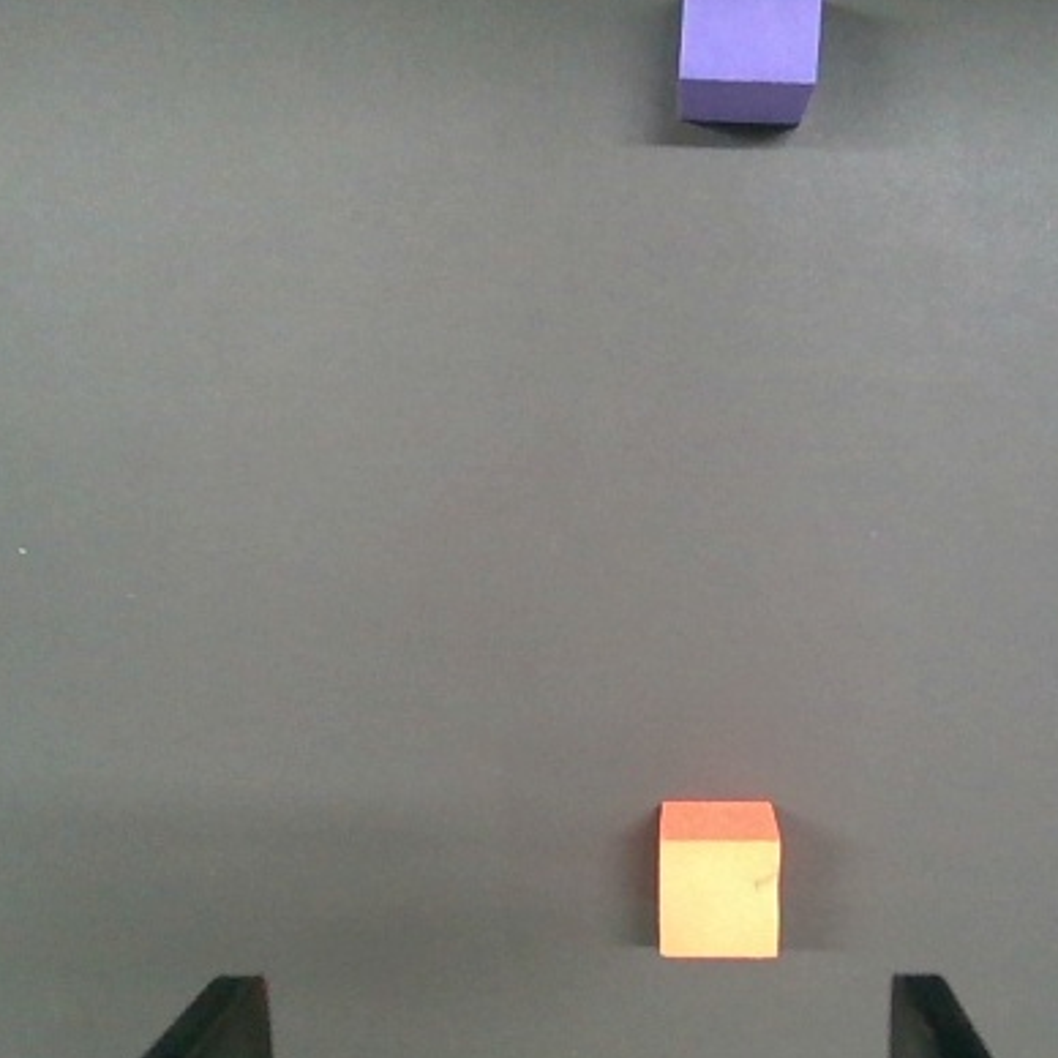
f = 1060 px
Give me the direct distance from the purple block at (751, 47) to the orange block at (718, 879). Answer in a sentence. The purple block at (751, 47) and the orange block at (718, 879) sit about 39.2 centimetres from each other.
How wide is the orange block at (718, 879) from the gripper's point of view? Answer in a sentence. The real width of the orange block at (718, 879) is roughly 6.2 centimetres.
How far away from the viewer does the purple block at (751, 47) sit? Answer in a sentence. The camera sees the purple block at (751, 47) at a depth of 46.8 centimetres.
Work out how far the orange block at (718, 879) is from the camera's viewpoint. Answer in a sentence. Looking through the camera, the orange block at (718, 879) is about 53.5 centimetres away.
